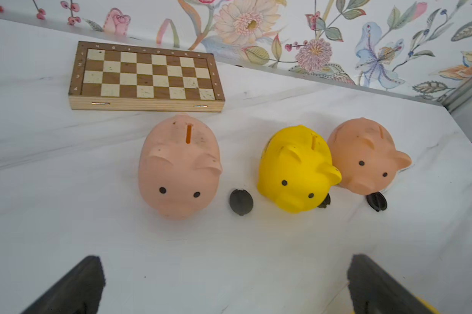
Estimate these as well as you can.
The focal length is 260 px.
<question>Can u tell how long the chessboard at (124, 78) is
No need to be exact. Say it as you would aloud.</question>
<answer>twenty-three centimetres</answer>
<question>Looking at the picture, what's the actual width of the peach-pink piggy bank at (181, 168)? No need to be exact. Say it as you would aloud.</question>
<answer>nine centimetres</answer>
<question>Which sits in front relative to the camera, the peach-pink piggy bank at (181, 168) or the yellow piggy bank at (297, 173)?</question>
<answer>the peach-pink piggy bank</answer>
